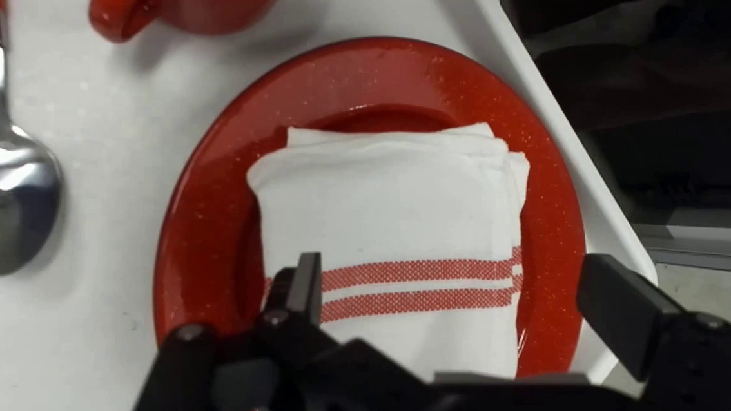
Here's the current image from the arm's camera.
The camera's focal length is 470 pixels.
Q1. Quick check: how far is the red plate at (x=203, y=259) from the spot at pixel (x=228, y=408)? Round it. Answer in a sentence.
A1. I'd say 0.12 metres.

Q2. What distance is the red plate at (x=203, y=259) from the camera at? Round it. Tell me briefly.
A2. Estimated at 0.22 metres.

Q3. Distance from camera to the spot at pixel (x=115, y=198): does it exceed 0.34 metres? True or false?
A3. False

